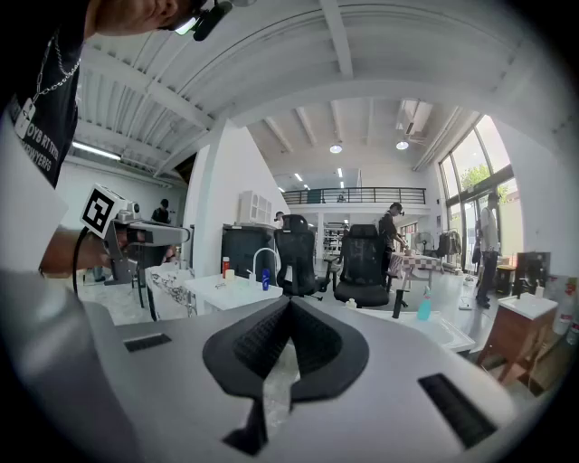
Between the spot at x=399, y=168 and the spot at x=210, y=244, the nearer to the camera turns out to be the spot at x=210, y=244.
Seen from the camera, the spot at x=186, y=155 lies at a depth of 2.07 metres.
Measured from the camera, the farther of the spot at x=220, y=279 and the spot at x=233, y=121 is the spot at x=233, y=121.
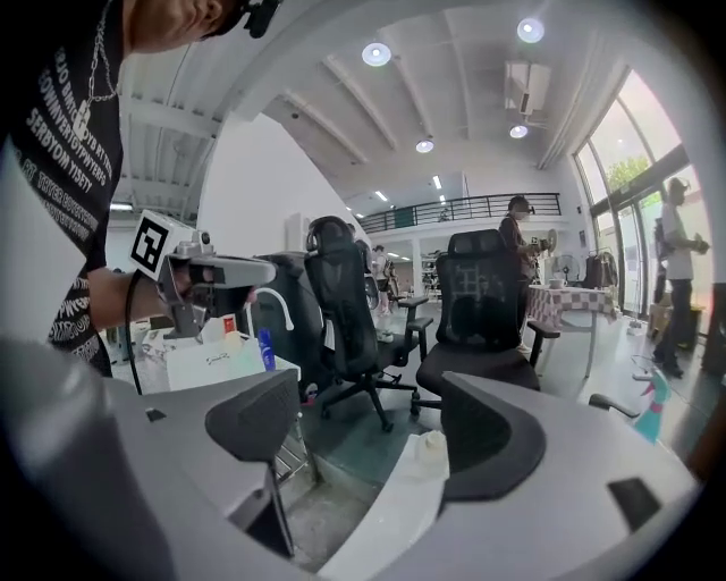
Between the spot at x=491, y=212 and the spot at x=288, y=346, the nearer to the camera turns out to be the spot at x=288, y=346.
Seen from the camera, the spot at x=479, y=156 lies at a depth of 4.59 metres.
Measured from the camera, the farther of the spot at x=386, y=200 and the spot at x=501, y=364 is the spot at x=386, y=200.
